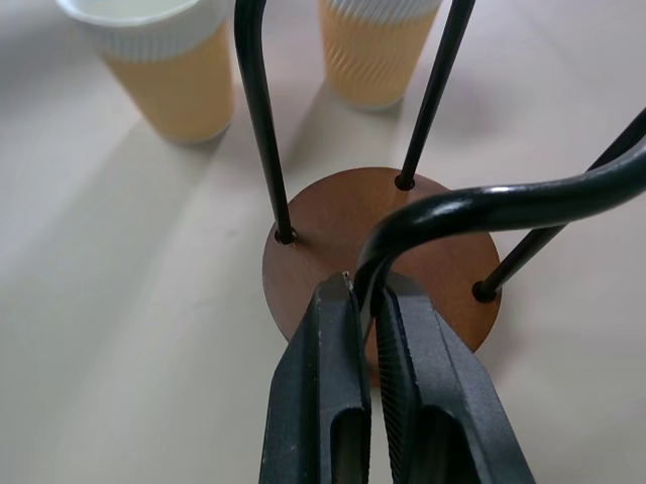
* **point (342, 363) observed depth:** 2.5 in.
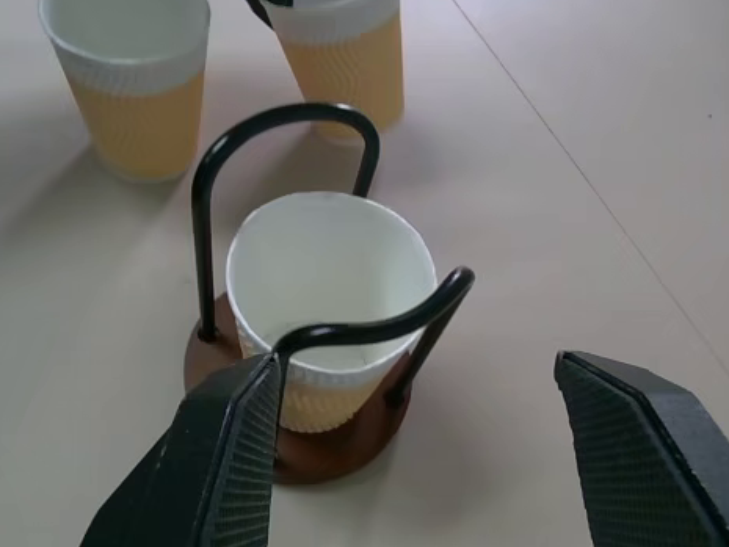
* **point (118, 85) observed depth:** 11.0 in.
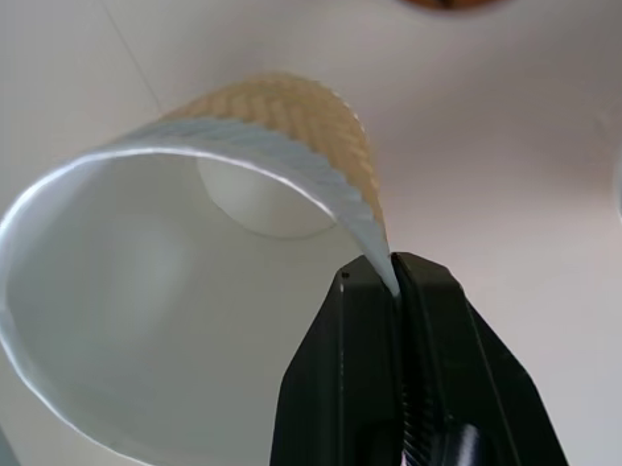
* **point (424, 391) observed depth:** 2.5 in.
